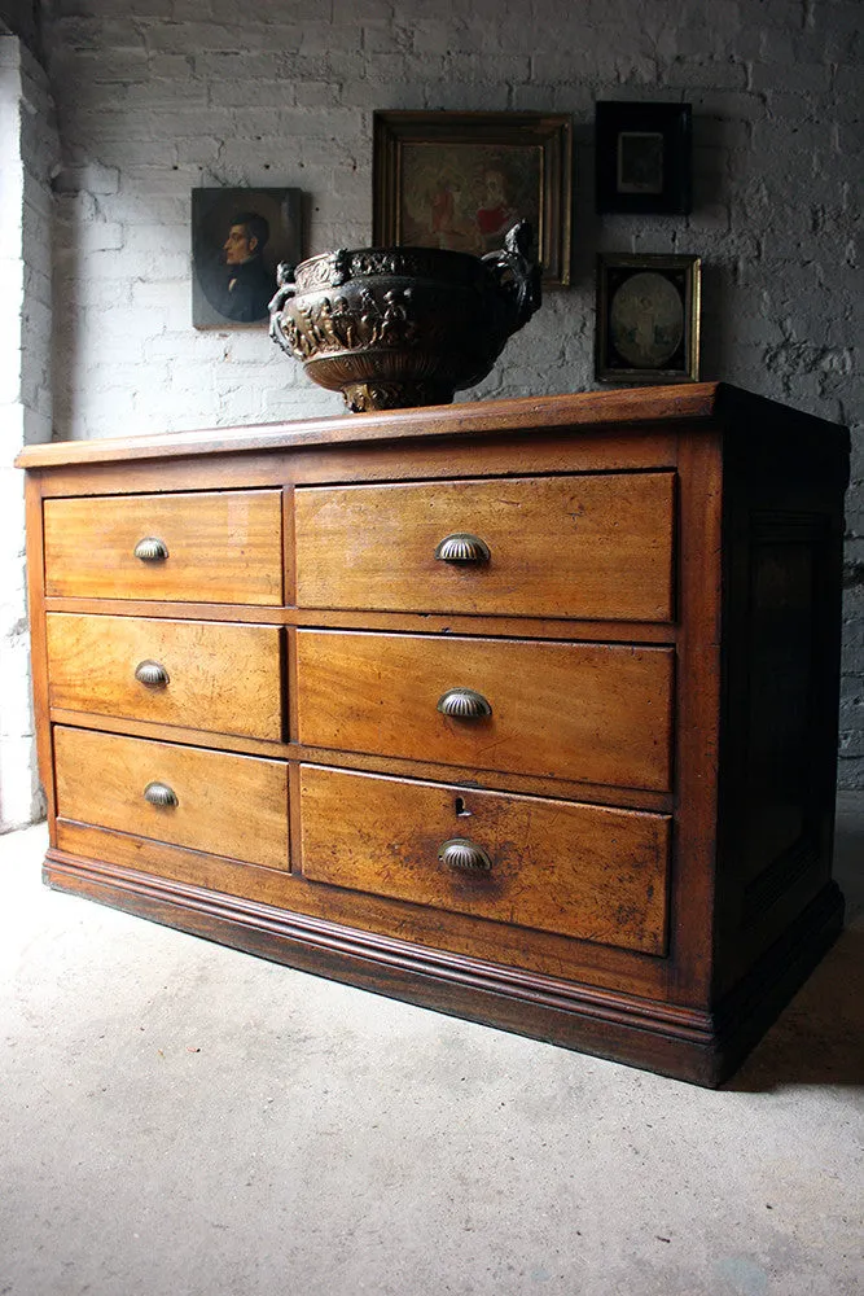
the drawer front at <518, 534> range from camera	2.24 m
depth reading for the mahogany chest of drawers at <460, 701>	2.30 m
the man's portrait in frame at <240, 252> vs the ornate metal urn at <404, 318> closest	the ornate metal urn
the spot at <86, 353> range from camera	3.53 m
